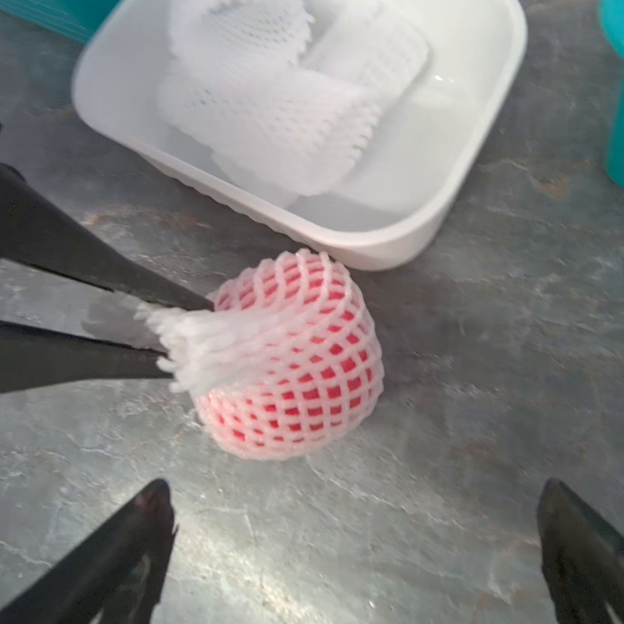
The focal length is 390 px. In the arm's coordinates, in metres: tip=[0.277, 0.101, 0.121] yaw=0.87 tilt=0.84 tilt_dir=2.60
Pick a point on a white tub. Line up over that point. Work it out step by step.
White tub: at (482, 129)
Where the gripper would land: (389, 473)
Error right in the picture ~ 0.051 m
Error up in the picture ~ 0.140 m
Picture right, in the arm's axes = (cos(yaw), sin(yaw)) = (cos(0.87), sin(0.87)) = (0.645, 0.764)
Picture up, in the arm's axes = (-sin(yaw), cos(yaw)) = (-0.764, 0.645)
Move = error right * picture right + error up * picture up = 0.051 * (0.645, 0.764) + 0.140 * (-0.764, 0.645) = (-0.074, 0.129) m
New position = tip + move = (0.277, 0.101) + (-0.074, 0.129) = (0.203, 0.230) m
Distance to move = sqrt((-0.074)**2 + 0.129**2) = 0.149 m
Lined up before the move (within 0.02 m)? 0.149 >= 0.02, so no
